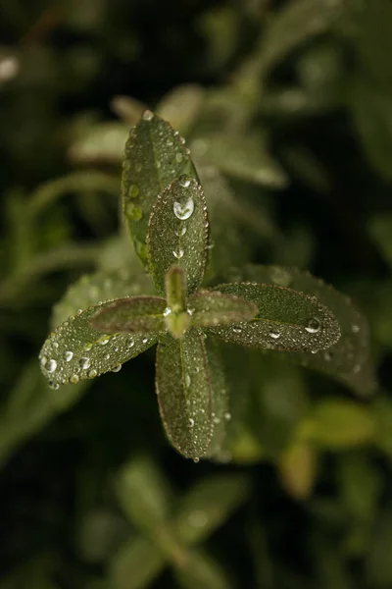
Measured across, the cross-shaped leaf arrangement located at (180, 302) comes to 6 centimetres.
